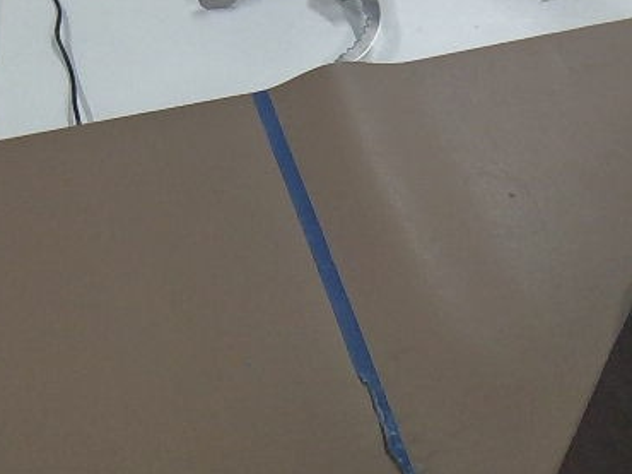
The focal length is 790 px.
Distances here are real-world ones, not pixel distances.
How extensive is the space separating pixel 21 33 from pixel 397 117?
343 mm

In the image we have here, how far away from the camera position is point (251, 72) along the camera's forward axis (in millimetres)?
651

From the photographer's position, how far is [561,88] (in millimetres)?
519

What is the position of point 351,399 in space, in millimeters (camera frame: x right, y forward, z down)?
(17, 390, 81)

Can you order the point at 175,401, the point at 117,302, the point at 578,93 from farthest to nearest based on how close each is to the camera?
the point at 578,93
the point at 117,302
the point at 175,401

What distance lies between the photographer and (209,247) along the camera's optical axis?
1.426 ft

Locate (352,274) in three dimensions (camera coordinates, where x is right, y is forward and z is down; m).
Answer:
(0.020, 0.430, 0.020)

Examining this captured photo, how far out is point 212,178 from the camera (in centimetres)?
46.1

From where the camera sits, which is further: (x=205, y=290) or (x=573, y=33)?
(x=573, y=33)

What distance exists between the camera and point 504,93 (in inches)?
20.20

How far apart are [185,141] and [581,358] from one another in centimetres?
25.5

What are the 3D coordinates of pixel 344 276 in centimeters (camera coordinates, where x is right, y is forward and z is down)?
(1.5, 43.0, 2.1)

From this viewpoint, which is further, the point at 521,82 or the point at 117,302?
the point at 521,82

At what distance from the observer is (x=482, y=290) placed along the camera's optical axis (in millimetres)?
430

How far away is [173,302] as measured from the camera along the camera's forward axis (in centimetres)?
41.5

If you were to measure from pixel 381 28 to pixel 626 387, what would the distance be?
1.311 ft

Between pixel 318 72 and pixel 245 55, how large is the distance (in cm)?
17.1

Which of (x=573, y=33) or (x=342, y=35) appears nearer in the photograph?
(x=573, y=33)

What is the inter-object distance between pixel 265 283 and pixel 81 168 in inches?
5.07

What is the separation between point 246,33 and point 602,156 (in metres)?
0.322

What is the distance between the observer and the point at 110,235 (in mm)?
436

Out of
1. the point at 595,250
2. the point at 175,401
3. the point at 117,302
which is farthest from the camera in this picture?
the point at 595,250

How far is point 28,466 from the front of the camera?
0.363 metres
